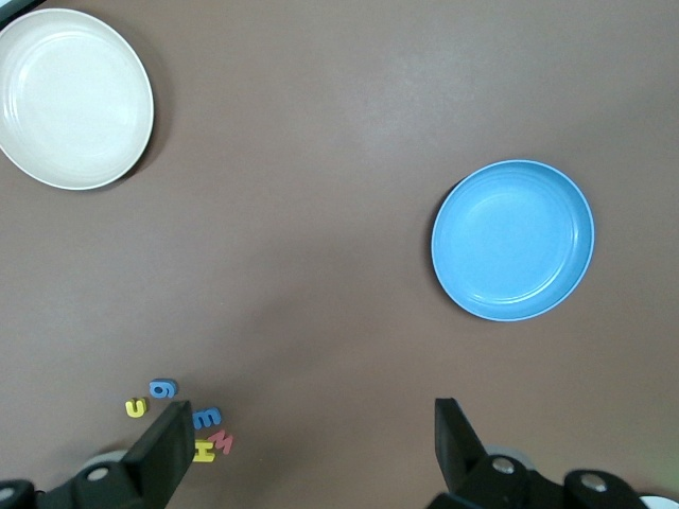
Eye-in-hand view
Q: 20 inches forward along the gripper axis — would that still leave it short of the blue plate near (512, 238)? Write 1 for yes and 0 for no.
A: 0
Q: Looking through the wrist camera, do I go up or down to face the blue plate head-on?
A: up
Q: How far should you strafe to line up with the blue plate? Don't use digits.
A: nine inches to the right
